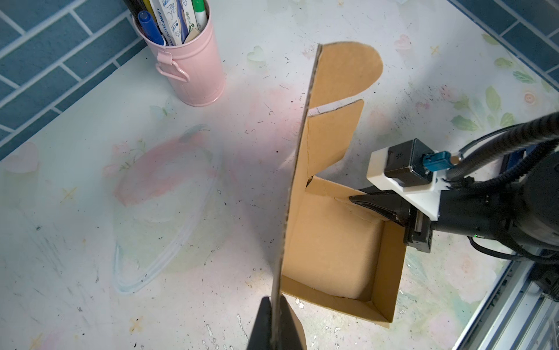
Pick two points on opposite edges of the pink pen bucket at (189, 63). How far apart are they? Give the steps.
True size ≈ 9.0 cm
Opposite edges: (158, 71), (217, 49)
Apparent size = sqrt((217 - 158)^2 + (71 - 49)^2) = 63 px
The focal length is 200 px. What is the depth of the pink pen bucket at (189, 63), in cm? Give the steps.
Depth = focal length * true size / apparent size = 200 * 9.0 / 63 = 28.6 cm
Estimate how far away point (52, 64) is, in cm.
30.1
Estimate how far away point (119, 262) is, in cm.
30.5
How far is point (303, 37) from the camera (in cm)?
39.2
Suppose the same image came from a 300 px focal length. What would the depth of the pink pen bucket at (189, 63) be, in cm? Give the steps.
Depth = focal length * true size / apparent size = 300 * 9.0 / 63 = 42.9 cm
